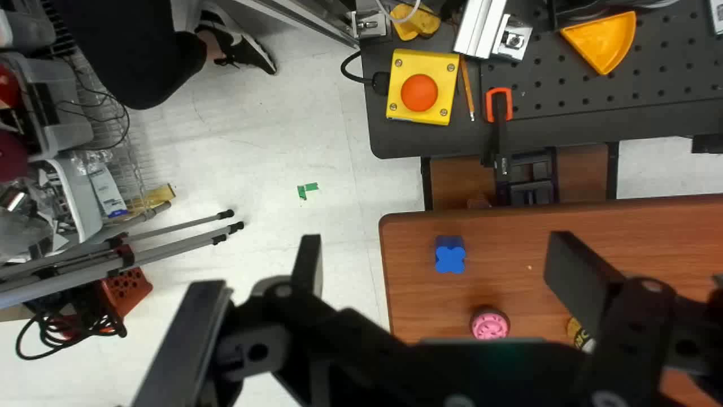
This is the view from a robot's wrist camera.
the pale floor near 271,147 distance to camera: 1.39 meters
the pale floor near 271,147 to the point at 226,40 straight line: 0.36 meters
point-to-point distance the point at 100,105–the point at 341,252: 0.91 meters
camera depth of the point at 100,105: 1.32 meters
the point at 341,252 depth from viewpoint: 1.46 meters
